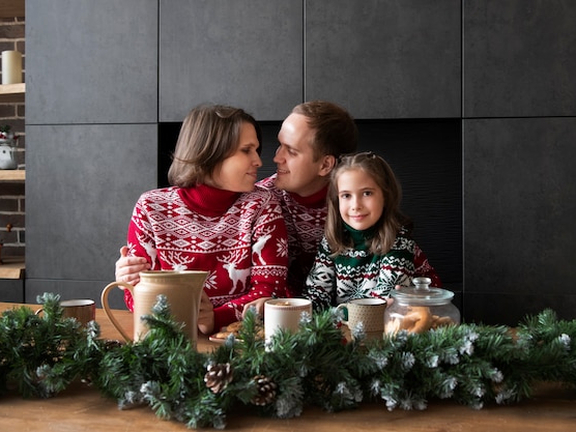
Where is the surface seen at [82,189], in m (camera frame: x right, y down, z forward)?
(-1.00, -0.13, 3.16)

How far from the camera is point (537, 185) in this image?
2.84 meters

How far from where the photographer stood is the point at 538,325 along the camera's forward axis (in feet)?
3.54

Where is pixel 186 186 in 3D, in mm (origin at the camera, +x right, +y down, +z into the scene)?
(-290, -83, 1876)

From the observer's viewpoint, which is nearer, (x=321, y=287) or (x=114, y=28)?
(x=321, y=287)

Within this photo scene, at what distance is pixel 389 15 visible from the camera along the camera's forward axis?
291 centimetres

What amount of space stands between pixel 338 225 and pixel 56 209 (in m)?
1.84

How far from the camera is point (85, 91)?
3168 millimetres

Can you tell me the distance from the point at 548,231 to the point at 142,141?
1.90 m

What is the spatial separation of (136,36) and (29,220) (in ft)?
3.41

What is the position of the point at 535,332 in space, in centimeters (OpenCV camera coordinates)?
(40, 19, 105)

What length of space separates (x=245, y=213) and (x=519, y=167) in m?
1.53

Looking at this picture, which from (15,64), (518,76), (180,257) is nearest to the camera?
(180,257)

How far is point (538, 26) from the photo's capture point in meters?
2.81

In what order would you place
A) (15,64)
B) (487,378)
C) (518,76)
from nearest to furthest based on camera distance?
(487,378)
(518,76)
(15,64)

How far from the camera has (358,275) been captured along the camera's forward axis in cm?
180

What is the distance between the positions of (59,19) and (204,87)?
2.68 feet

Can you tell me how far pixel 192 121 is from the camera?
1872mm

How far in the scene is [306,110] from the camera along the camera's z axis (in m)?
2.04

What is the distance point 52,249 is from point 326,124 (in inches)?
70.2

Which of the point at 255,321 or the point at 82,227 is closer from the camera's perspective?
the point at 255,321

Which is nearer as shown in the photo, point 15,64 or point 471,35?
point 471,35

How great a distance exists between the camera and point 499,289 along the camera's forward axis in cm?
289
